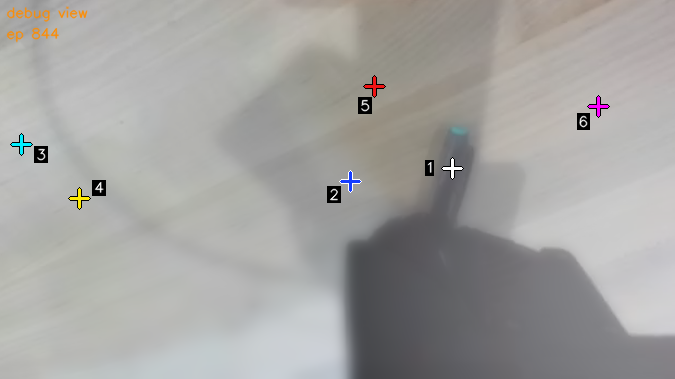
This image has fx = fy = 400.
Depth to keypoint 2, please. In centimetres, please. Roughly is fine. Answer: 20
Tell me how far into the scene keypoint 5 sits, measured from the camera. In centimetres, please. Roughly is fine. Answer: 18
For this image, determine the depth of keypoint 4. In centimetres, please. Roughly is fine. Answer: 20
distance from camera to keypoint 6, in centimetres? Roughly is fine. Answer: 18
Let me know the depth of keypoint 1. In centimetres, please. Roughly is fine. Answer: 20
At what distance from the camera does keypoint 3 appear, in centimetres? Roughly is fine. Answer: 18
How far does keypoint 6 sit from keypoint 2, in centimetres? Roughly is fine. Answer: 12
